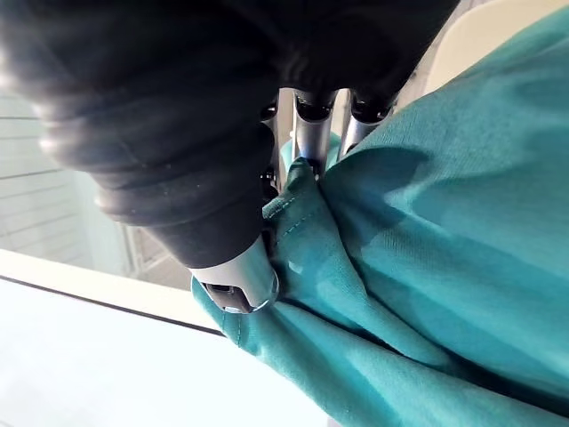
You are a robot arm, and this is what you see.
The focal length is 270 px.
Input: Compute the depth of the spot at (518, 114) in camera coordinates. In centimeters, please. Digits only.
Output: 6.0
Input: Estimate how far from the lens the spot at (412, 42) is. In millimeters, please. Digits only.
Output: 62
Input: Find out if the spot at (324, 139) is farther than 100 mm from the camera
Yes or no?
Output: yes
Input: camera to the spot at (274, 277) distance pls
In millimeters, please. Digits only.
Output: 90
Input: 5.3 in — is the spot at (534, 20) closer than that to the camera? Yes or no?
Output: no
